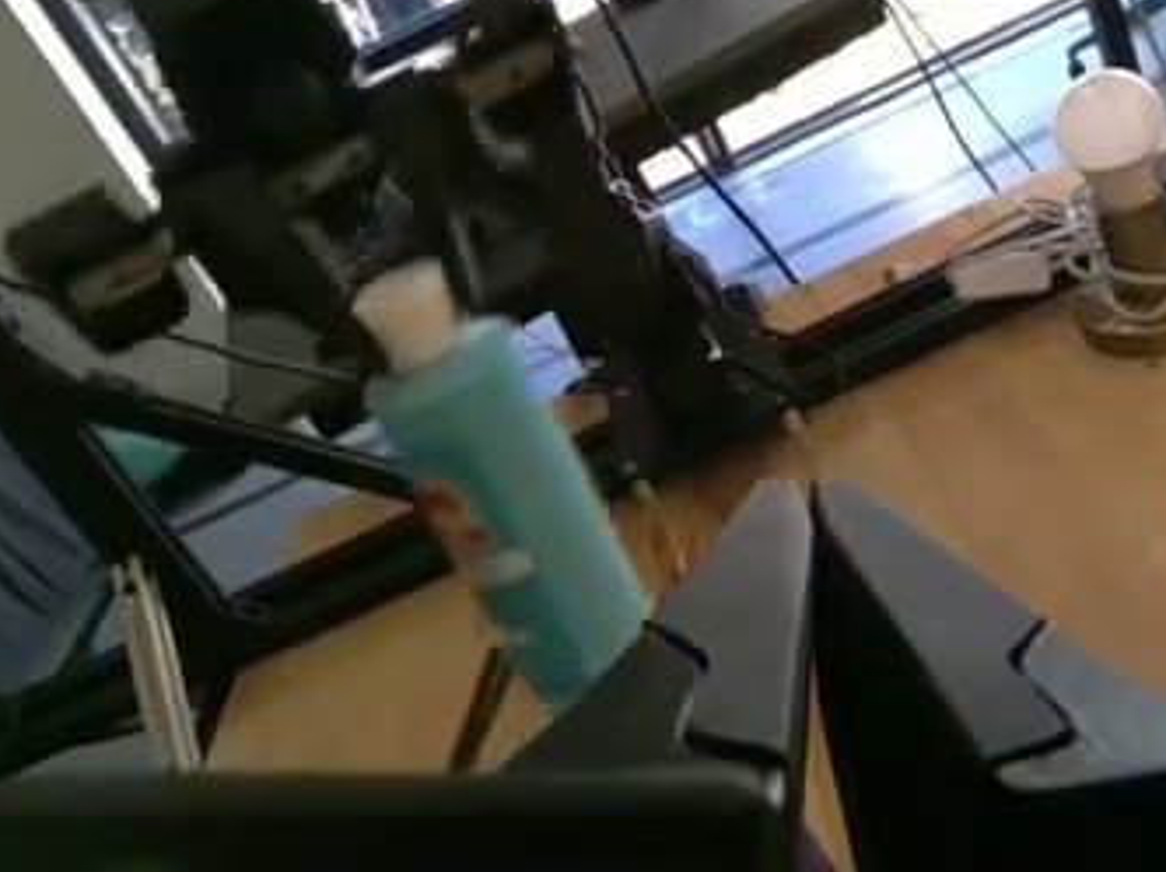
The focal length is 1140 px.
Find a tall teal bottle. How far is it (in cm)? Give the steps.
Position in the image: (477, 443)
Opposite edges: (423, 516), (570, 441)
Size in pixels = √((570 - 423)² + (516 - 441)²) = 165 px
Real size ≈ 5.1 cm
Distance = focal length · real size / size in pixels = 1140 · 5.1 / 165 = 35.2 cm
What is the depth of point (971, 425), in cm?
65.5
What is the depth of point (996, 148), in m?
3.183
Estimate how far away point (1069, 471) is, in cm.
58.7
